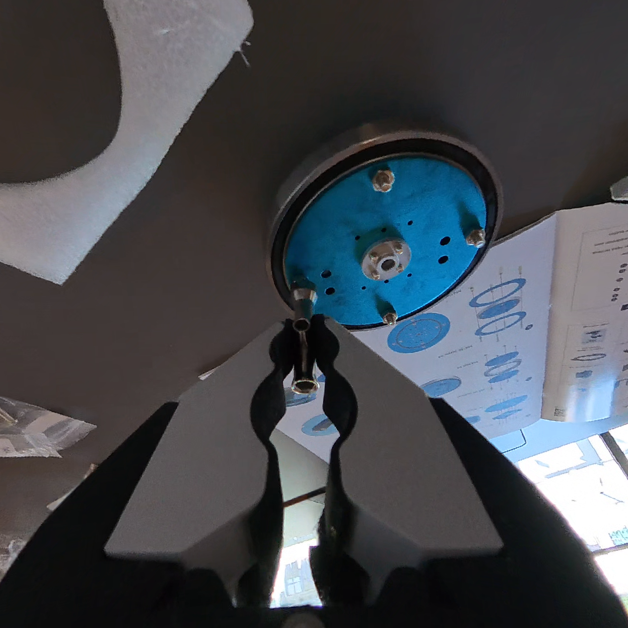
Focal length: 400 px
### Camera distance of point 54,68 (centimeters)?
12.2 centimeters

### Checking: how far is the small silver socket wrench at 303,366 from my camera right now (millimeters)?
130 millimeters

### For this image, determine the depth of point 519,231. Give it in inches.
8.0 inches

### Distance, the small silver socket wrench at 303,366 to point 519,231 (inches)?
5.5 inches

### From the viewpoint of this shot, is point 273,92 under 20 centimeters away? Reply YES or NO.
YES

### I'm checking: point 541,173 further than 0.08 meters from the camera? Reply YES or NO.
YES

